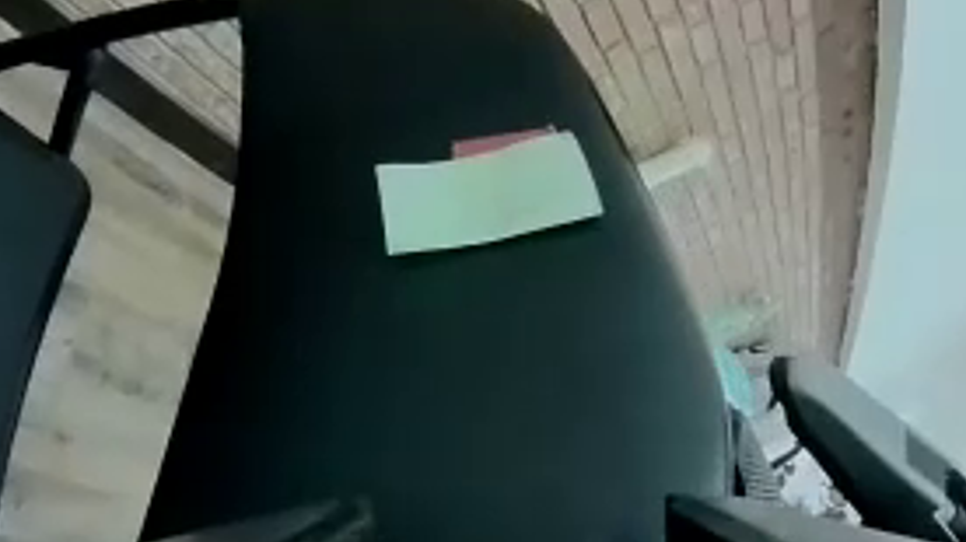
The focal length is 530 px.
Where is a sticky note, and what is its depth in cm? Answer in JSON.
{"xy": [537, 183], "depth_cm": 18.5}
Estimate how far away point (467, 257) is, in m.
0.17
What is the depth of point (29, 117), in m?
0.65
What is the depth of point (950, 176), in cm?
135.4
